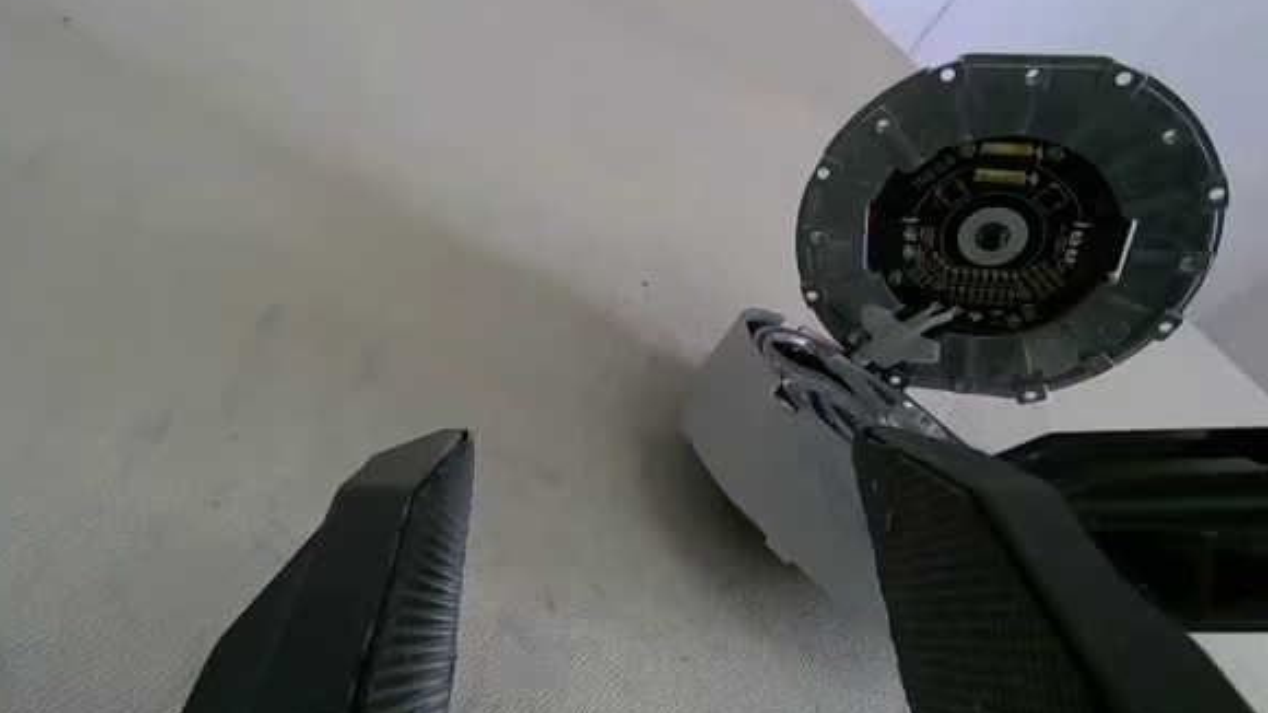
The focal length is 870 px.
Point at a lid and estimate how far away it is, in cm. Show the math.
Pixel: (1011, 219)
Edge pixels: (1006, 394), (1018, 55)
Apparent size = √((1018 − 1006)² + (394 − 55)²) = 339 px
Physical size ≈ 6.9 cm
Depth = focal length × physical size ÷ apparent size = 870 × 6.9 ÷ 339 = 17.7 cm
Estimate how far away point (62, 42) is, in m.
0.199
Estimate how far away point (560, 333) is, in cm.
21.8
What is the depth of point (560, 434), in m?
0.192
